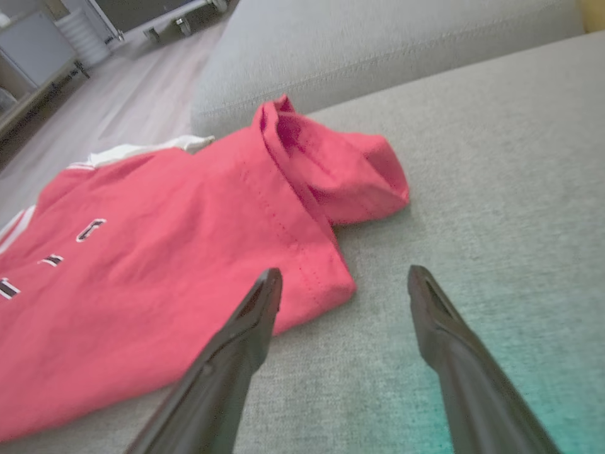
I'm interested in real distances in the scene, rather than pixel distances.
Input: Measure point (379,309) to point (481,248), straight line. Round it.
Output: 5 cm.
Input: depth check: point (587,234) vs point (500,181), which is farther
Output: Point (500,181).
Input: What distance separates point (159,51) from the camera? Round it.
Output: 231 cm.
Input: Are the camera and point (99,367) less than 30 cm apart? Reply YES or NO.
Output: YES.
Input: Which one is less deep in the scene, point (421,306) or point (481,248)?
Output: Point (421,306).
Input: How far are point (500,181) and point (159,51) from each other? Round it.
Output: 269 cm.
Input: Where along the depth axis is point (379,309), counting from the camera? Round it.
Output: 12 cm.
